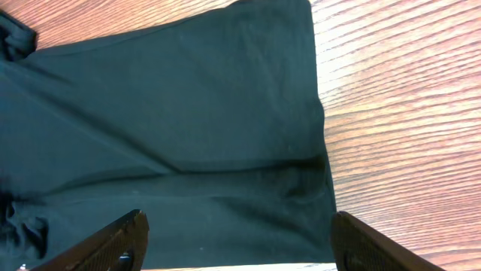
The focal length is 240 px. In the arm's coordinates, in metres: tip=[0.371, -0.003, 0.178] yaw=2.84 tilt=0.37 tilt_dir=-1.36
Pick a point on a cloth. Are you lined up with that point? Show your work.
Cloth: pixel (162, 117)
Going straight down, the gripper lands at: (269, 147)
Offset right in the image ~ -0.131 m
Offset up in the image ~ 0.034 m
Image right, in the arm's axes = (cos(yaw), sin(yaw)) = (cos(2.84), sin(2.84)) = (-0.955, 0.297)
Image up, in the arm's axes = (-sin(yaw), cos(yaw)) = (-0.297, -0.955)
Move = offset right * image right + offset up * image up = -0.131 * (-0.955, 0.297) + 0.034 * (-0.297, -0.955) = (0.115, -0.071) m
Goal = tip + move = (0.371, -0.003) + (0.115, -0.071) = (0.486, -0.074) m
Length of the move = sqrt(0.115**2 + (-0.071)**2) = 0.135 m
Lined up (within 0.02 m)? 0.135 >= 0.02, so no
